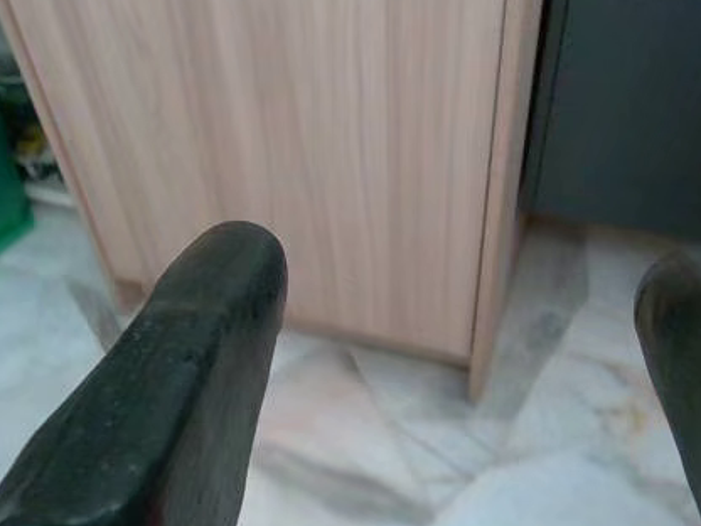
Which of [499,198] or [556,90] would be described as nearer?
[499,198]

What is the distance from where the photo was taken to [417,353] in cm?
98.7

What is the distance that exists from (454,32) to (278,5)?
175 millimetres

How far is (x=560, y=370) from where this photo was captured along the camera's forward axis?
1.018 meters

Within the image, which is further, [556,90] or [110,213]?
[110,213]

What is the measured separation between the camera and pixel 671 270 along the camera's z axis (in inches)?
3.63

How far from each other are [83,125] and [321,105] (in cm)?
33.4

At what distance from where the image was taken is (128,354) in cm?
7.0

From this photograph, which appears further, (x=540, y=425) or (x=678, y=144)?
(x=540, y=425)

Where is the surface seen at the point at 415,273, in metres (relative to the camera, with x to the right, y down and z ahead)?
(0.081, 0.013, 0.846)

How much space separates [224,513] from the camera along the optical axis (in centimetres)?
7.9

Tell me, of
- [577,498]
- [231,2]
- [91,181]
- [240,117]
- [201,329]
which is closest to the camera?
[201,329]

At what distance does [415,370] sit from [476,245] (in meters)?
0.313

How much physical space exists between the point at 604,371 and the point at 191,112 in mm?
693

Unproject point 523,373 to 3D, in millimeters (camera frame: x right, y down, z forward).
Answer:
(261, 166, 1016)

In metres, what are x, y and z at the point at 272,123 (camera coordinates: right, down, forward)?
(-0.086, -0.155, 0.766)

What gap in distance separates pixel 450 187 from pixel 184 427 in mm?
694

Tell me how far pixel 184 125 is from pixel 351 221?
0.734 feet

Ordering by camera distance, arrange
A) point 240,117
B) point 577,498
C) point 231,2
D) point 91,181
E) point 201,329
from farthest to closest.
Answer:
1. point 91,181
2. point 577,498
3. point 240,117
4. point 231,2
5. point 201,329

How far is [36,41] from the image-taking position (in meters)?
0.808

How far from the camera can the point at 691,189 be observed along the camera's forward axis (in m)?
0.821

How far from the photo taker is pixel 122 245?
3.339 ft

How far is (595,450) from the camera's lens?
911 mm
